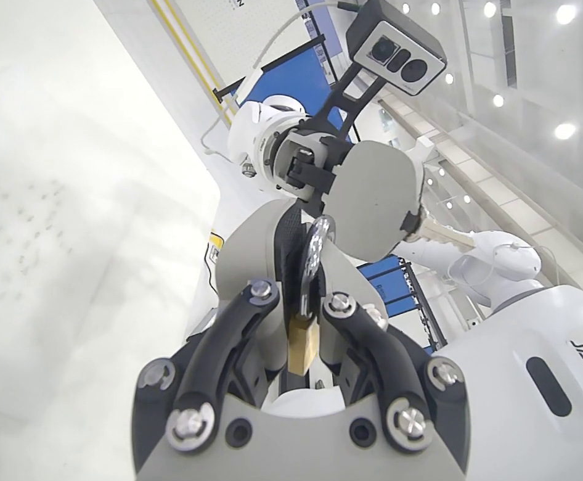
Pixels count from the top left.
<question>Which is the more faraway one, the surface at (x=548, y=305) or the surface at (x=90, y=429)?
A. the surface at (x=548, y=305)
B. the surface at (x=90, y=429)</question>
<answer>A. the surface at (x=548, y=305)</answer>
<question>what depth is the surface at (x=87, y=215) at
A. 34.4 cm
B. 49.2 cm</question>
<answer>A. 34.4 cm</answer>
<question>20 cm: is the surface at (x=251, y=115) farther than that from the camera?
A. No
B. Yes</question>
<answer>B. Yes</answer>
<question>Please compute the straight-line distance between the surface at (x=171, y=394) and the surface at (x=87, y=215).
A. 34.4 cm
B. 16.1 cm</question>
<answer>A. 34.4 cm</answer>
